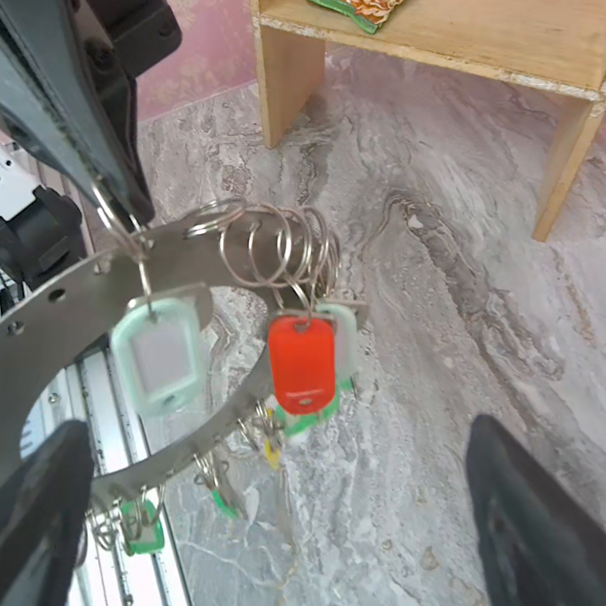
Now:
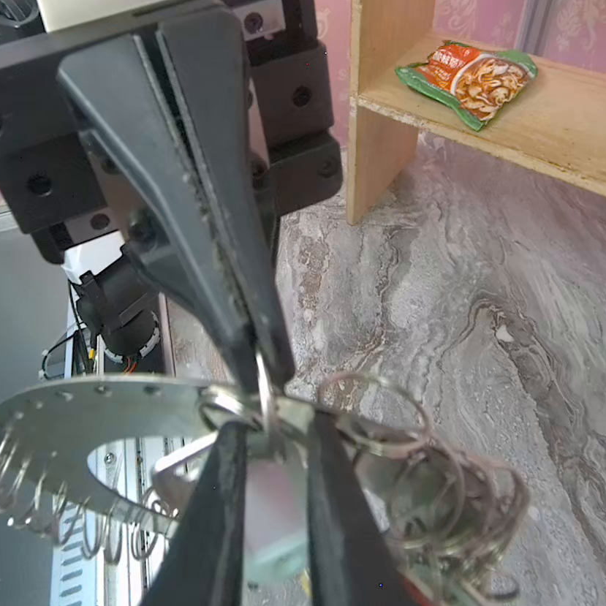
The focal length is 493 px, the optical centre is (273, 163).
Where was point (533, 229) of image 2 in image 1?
[434, 129]
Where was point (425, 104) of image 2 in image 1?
[324, 14]
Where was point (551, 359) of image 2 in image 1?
[456, 236]
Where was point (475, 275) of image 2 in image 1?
[386, 176]
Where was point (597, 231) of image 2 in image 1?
[488, 123]
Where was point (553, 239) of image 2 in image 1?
[452, 135]
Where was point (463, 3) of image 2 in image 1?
out of view
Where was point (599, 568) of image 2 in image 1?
[502, 393]
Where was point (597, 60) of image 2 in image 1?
out of view
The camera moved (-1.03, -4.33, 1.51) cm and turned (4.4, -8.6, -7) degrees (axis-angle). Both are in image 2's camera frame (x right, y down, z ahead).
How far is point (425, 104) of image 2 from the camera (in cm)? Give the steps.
Same point in image 1: (324, 14)
Lens distortion: small, but non-square pixels can throw off triangulation
Depth ≈ 57.5 cm
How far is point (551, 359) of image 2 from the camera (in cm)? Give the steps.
Same point in image 1: (456, 236)
Lens distortion: small, but non-square pixels can throw off triangulation
Depth ≈ 56.4 cm
